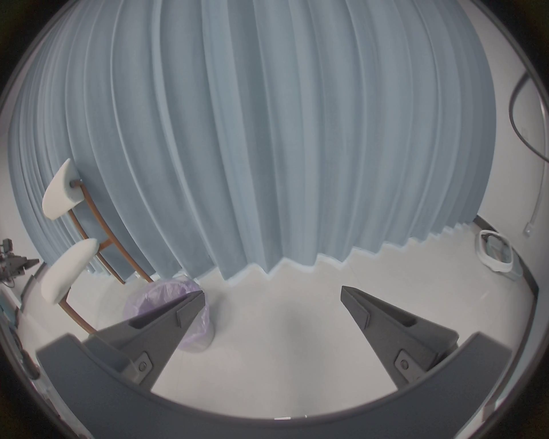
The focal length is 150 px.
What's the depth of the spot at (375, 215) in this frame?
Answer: 0.553 m.
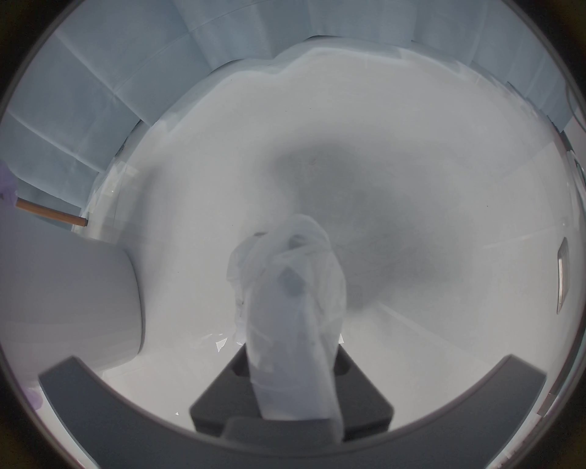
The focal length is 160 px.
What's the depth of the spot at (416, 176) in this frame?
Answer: 0.111 m.
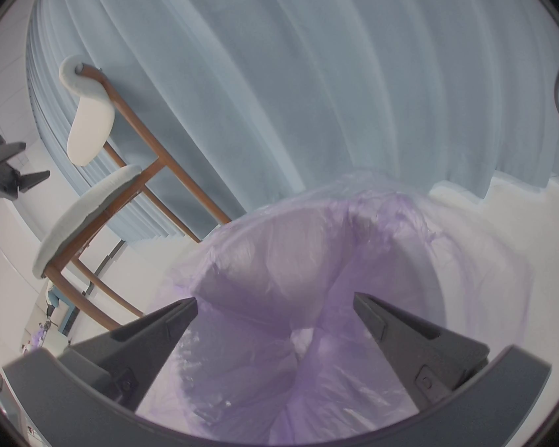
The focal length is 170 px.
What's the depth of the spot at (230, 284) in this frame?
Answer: 0.191 m.
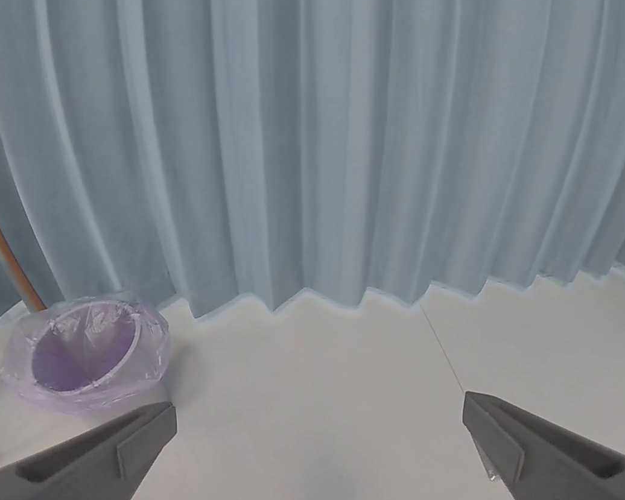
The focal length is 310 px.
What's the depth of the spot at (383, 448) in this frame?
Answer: 0.521 m.
